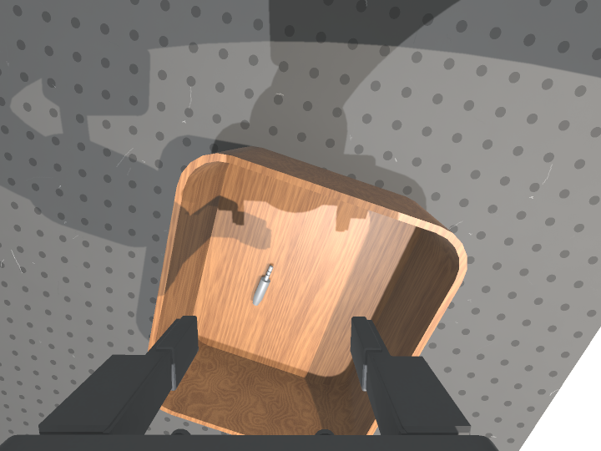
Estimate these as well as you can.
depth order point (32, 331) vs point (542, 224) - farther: Point (32, 331).
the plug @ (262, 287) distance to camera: 246 mm.
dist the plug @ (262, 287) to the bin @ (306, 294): 39 mm.
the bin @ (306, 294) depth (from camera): 253 mm.
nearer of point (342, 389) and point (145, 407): Point (145, 407).
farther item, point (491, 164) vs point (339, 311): Point (339, 311).
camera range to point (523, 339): 250 mm.
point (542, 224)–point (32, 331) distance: 482 mm.
